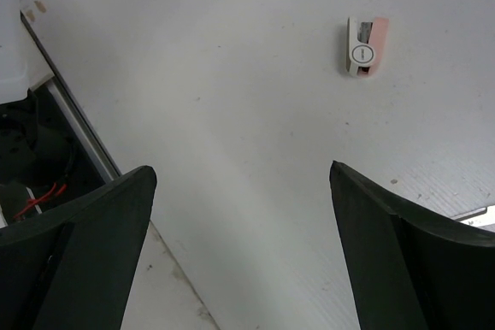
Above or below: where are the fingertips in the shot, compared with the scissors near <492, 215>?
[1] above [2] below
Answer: 1
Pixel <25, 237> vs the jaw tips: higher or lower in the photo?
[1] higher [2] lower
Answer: 2
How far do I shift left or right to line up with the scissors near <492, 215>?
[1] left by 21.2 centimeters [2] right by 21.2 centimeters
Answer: 2
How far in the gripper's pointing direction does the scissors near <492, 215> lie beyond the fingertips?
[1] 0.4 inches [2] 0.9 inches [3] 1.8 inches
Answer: 3
